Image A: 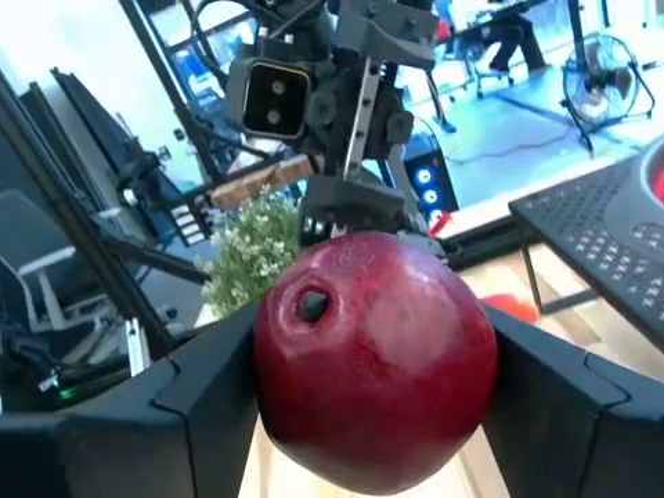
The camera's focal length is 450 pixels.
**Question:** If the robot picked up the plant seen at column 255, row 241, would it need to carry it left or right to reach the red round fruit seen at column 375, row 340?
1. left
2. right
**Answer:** 2

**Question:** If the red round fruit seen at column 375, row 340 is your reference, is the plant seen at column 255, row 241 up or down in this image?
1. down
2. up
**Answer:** 2

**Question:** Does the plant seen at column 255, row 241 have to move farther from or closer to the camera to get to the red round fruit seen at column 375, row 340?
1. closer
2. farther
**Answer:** 1

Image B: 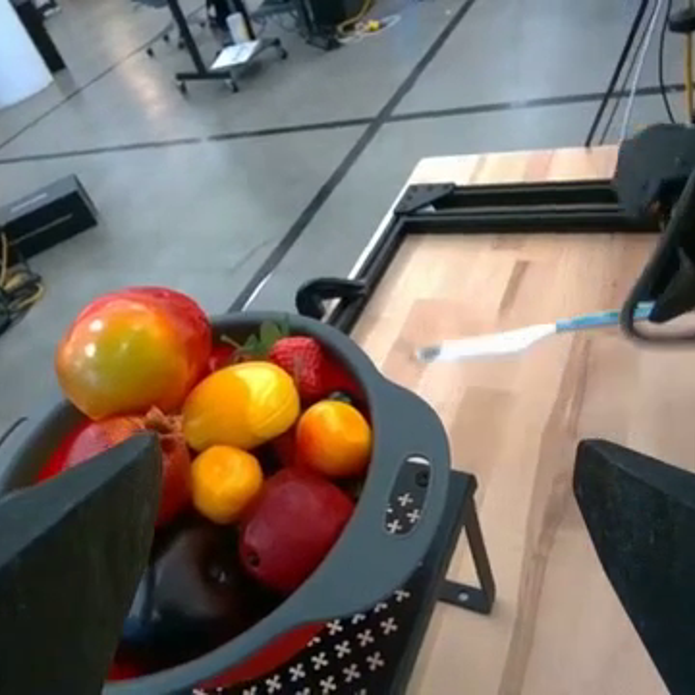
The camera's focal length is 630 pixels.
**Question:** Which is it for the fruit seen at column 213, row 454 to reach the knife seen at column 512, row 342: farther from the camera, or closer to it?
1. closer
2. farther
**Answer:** 2

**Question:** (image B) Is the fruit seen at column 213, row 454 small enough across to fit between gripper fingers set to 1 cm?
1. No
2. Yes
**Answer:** 1

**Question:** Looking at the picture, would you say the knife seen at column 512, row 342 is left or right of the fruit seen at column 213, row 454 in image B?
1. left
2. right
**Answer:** 2

